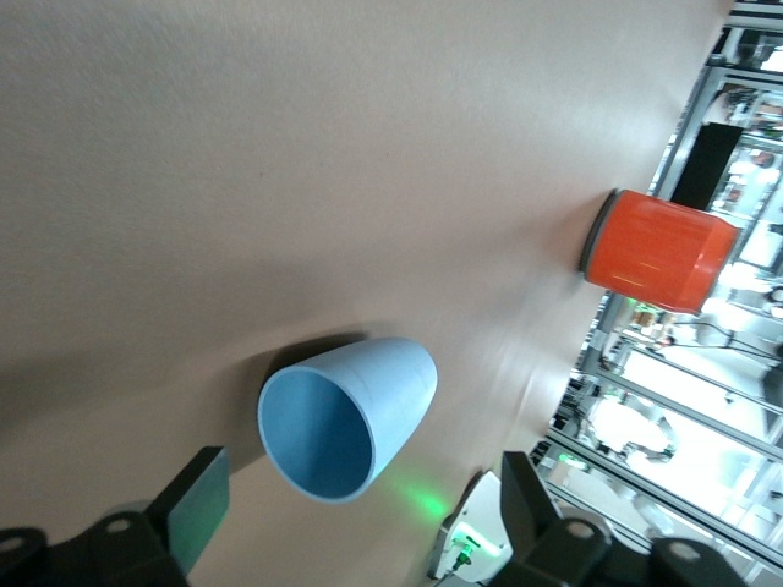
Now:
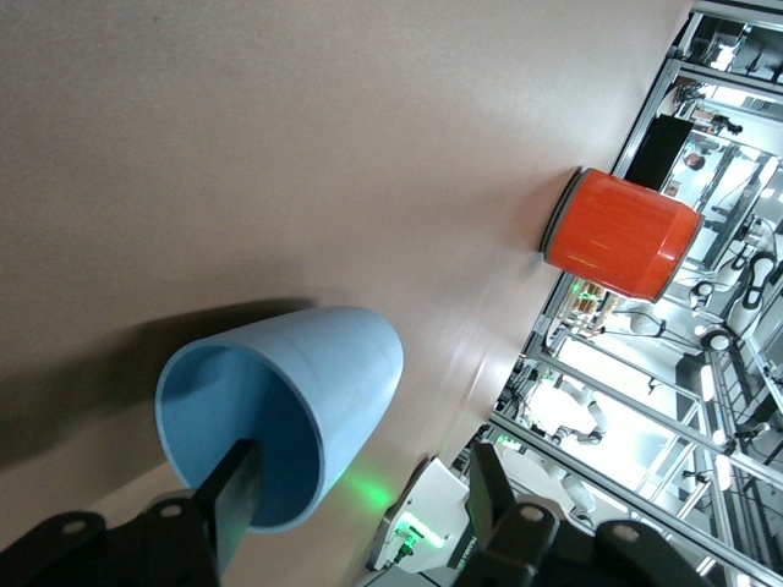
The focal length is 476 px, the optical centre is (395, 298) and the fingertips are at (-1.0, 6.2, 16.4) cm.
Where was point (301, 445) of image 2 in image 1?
[360, 448]
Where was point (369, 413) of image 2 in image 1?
[407, 424]
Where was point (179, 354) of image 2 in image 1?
[273, 377]
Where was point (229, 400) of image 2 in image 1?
[308, 411]
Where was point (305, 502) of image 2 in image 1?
[356, 485]
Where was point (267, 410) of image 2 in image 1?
[334, 419]
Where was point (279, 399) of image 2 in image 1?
[344, 412]
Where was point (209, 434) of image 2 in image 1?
[294, 436]
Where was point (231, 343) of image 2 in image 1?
[309, 368]
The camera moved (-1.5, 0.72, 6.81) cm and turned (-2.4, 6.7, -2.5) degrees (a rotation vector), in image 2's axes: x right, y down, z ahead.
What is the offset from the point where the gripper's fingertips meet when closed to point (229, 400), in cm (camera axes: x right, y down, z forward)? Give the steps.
Same point in image 1: (308, 411)
Lens distortion: small, but the point shifts too little to triangulate reliably
Depth by eye ≈ 20.7 cm
Right of the camera = (x − centre x) × depth ÷ focal length = (229 − 395) × 20.7 ÷ 476 = -7.2 cm
Down from the camera = (y − centre y) × depth ÷ focal length = (400 − 298) × 20.7 ÷ 476 = 4.4 cm
From the fingertips = (right, down, depth) − fingertips = (-7.2, 4.4, 20.7) − (-1.0, 6.2, 16.4) = (-6.2, -1.8, 4.3) cm
Is that point where the fingertips would close? no
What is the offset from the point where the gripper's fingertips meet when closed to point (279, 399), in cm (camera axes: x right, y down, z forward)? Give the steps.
Same point in image 1: (344, 412)
Lens distortion: small, but the point shifts too little to triangulate reliably
Depth by eye ≈ 22.4 cm
Right of the camera = (x − centre x) × depth ÷ focal length = (279 − 395) × 22.4 ÷ 476 = -5.5 cm
Down from the camera = (y − centre y) × depth ÷ focal length = (399 − 298) × 22.4 ÷ 476 = 4.8 cm
From the fingertips = (right, down, depth) − fingertips = (-5.5, 4.8, 22.4) − (-1.0, 6.2, 16.4) = (-4.5, -1.4, 6.0) cm
Is that point where the fingertips would close? no
